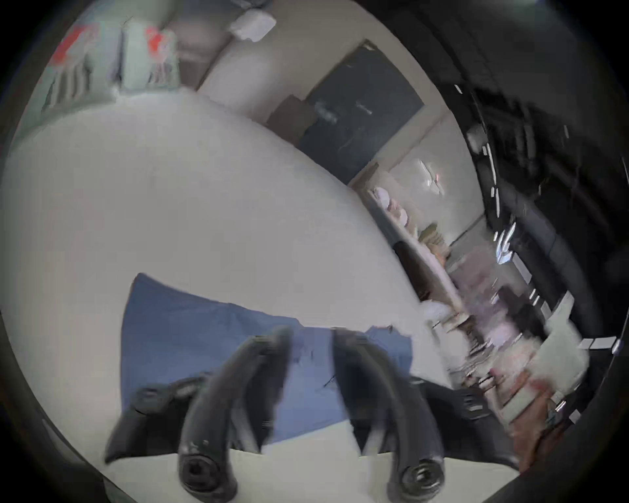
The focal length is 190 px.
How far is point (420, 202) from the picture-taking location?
3.56 metres

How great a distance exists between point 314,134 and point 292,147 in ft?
5.66

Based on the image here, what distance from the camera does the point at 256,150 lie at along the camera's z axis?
24.15 inches

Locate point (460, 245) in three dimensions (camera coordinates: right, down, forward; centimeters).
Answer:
(482.8, -18.2, 499.5)

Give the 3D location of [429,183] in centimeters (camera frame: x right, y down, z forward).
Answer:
(238.0, -141.2, 323.0)

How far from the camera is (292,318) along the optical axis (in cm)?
25.8

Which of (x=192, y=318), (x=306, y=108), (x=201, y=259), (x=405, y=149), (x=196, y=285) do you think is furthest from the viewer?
(x=405, y=149)

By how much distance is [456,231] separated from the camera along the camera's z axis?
444.0 cm

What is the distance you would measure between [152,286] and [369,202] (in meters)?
2.83

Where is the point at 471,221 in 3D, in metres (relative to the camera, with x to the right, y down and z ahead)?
(4.665, -0.889, 4.249)

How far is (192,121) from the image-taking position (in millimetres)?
437

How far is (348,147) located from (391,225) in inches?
56.75

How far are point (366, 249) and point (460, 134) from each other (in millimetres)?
3957

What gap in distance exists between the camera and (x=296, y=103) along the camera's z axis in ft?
4.78

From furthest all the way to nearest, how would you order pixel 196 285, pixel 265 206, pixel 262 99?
pixel 262 99 > pixel 265 206 > pixel 196 285

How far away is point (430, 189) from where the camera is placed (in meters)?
3.34

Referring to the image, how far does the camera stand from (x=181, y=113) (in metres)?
0.43

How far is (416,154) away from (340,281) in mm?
3482

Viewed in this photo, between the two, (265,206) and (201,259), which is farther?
(265,206)

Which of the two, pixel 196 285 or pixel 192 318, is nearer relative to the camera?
pixel 192 318

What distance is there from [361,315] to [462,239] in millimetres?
6413

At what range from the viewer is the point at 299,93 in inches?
74.83
